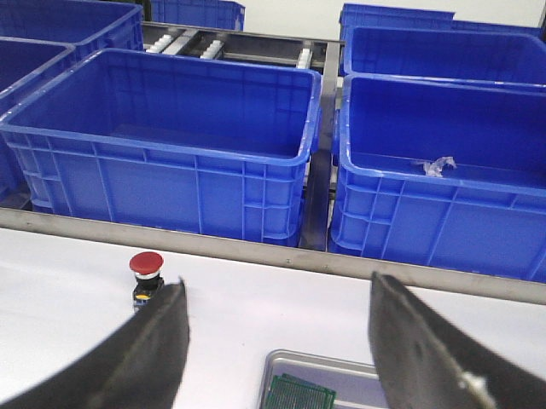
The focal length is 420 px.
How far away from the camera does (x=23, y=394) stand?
6.7 centimetres

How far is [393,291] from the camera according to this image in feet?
0.33

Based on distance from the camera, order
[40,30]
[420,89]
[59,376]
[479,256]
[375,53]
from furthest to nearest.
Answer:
1. [40,30]
2. [375,53]
3. [420,89]
4. [479,256]
5. [59,376]

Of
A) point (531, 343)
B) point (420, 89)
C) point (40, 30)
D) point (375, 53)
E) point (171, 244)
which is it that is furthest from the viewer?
point (40, 30)

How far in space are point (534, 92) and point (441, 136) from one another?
16.1 centimetres

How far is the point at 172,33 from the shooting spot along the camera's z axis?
1367 mm

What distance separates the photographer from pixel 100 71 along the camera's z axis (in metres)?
0.79

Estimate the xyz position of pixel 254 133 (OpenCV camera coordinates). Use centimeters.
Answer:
(-3.1, -12.4, 84.7)

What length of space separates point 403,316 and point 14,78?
0.98 m

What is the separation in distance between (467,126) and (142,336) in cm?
80.6

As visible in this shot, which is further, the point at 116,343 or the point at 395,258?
the point at 395,258

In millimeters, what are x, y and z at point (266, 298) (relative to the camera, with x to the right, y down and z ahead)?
(-5, 139, 563)

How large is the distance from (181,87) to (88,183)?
29.8 cm

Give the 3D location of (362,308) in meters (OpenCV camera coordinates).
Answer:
(0.122, 0.151, 0.557)

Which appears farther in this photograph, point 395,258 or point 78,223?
point 78,223

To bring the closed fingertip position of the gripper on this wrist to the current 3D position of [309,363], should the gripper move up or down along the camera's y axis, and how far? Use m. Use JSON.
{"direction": "down", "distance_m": 0.157}

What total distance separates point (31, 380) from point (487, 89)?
0.78 meters

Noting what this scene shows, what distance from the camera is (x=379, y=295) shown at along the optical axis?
0.338 feet

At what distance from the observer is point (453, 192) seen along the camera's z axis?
514 mm

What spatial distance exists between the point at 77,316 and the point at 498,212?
532 millimetres

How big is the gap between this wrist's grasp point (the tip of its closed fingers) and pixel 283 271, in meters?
0.50

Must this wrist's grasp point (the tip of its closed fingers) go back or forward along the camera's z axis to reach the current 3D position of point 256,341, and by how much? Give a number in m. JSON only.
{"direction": "forward", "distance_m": 0.384}

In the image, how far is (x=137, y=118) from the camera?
86.7 cm

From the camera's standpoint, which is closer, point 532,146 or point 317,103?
point 317,103

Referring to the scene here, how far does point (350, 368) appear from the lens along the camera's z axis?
468mm

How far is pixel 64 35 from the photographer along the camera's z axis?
1.11 meters

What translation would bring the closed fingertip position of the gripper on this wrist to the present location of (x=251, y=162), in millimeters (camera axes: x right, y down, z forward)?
(-27, -73, 415)
